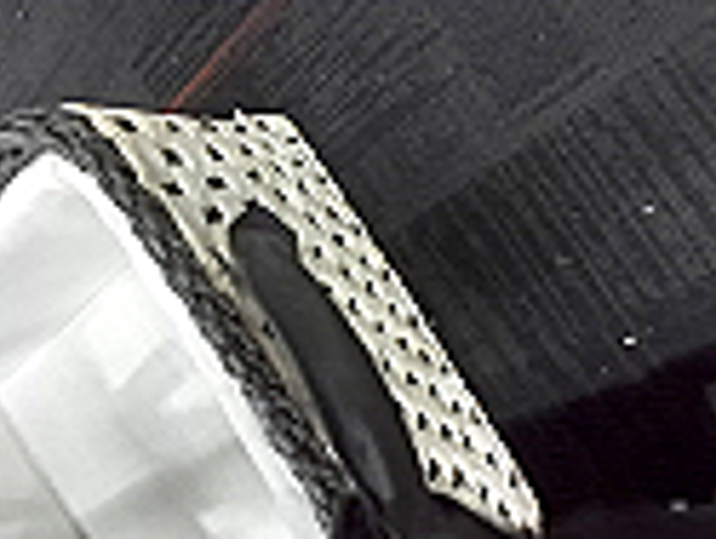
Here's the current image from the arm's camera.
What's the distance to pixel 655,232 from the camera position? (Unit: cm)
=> 38.4
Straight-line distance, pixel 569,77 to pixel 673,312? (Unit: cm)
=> 19.0
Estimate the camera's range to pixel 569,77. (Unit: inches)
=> 15.2
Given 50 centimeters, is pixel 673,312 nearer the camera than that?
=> yes
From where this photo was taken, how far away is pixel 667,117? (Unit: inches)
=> 14.5
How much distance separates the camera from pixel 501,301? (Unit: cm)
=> 43.5
